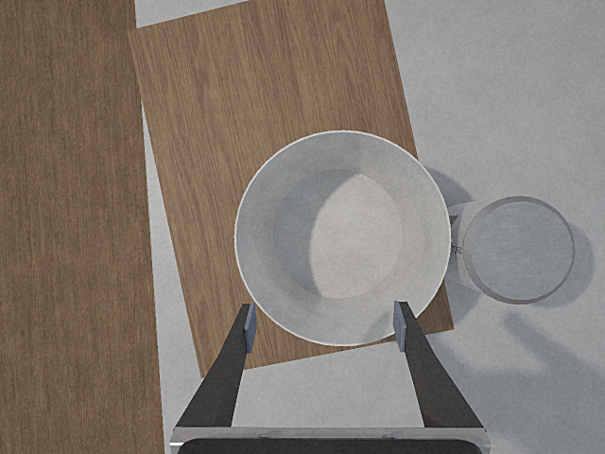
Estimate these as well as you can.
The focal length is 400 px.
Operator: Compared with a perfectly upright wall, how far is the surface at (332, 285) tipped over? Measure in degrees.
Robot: 90
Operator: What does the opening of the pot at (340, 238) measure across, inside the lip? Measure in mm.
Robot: 147
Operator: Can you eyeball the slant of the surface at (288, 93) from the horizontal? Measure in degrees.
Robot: 0
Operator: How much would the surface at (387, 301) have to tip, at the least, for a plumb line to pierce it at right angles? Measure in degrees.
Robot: 82
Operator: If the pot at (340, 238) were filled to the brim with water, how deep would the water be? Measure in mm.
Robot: 105
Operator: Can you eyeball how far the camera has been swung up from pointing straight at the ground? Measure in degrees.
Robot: 4
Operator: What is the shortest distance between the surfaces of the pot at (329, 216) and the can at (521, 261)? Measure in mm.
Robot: 9
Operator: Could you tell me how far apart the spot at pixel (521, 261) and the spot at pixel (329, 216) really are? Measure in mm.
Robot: 170
